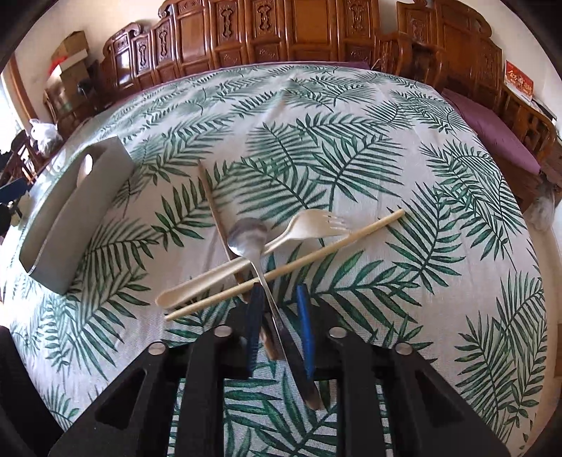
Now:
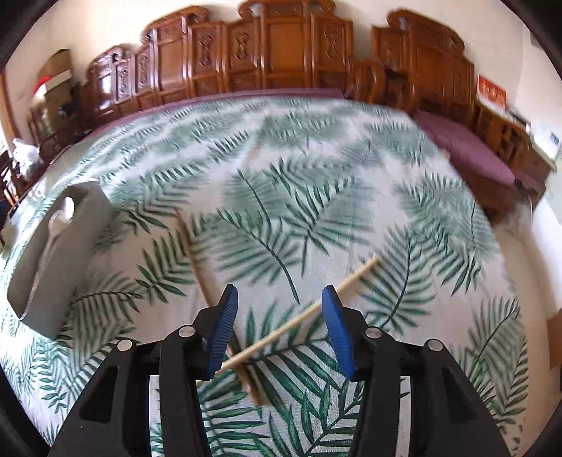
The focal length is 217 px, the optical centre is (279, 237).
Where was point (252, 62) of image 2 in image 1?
[275, 33]
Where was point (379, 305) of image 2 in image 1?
[409, 257]
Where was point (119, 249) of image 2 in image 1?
[137, 199]
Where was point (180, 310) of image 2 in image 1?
[196, 254]
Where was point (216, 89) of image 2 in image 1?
[240, 60]
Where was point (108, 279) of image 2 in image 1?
[124, 228]
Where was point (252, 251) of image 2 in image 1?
[276, 195]
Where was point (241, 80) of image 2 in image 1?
[266, 51]
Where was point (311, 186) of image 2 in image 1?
[338, 139]
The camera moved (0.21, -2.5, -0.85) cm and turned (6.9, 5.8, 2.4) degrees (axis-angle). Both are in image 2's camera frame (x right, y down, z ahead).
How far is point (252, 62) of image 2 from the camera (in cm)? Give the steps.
In image 1: (275, 33)
Lens distortion: too large to triangulate
Estimated depth ≈ 87.7 cm
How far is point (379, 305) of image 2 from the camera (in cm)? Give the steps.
In image 1: (409, 257)
Lens distortion: too large to triangulate
Estimated depth ≈ 15.2 cm
